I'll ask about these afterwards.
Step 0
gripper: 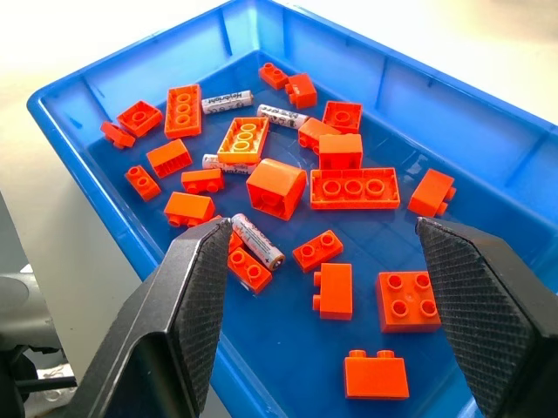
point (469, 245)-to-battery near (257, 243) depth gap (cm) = 13
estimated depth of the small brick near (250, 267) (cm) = 20
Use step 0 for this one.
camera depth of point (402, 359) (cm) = 16
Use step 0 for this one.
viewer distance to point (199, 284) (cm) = 7
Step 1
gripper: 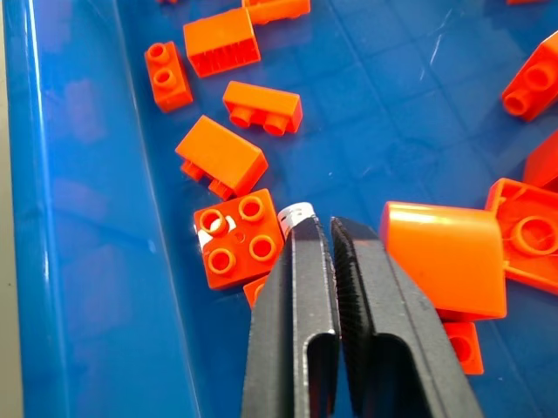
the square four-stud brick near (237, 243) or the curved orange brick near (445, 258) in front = curved orange brick
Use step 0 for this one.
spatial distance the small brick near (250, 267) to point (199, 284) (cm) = 13
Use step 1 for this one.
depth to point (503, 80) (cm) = 15
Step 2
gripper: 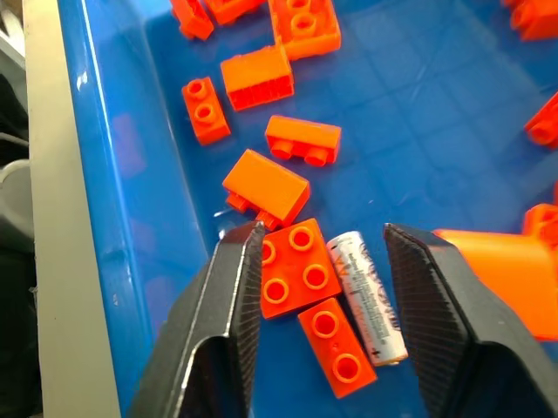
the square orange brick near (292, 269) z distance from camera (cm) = 13
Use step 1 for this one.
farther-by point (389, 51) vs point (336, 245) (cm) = 7
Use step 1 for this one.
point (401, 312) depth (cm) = 6
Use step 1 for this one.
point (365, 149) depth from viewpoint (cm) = 14
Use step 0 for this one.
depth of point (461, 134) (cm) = 22
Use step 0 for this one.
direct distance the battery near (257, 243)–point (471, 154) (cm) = 15
